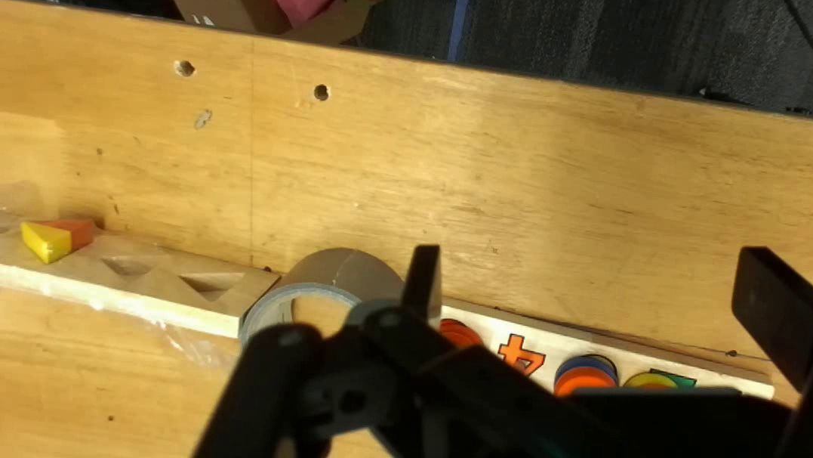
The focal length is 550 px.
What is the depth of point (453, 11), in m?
1.165
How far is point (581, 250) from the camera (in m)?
0.324
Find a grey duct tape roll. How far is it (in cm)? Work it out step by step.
Location: (343, 275)
Edges: (253, 305), (389, 267)
Apparent size = √((389 - 253)² + (305 - 267)²) = 141 px
Real size ≈ 7.7 cm
Distance = focal length · real size / apparent size = 550 · 7.7 / 141 = 30.0 cm
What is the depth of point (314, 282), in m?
0.297
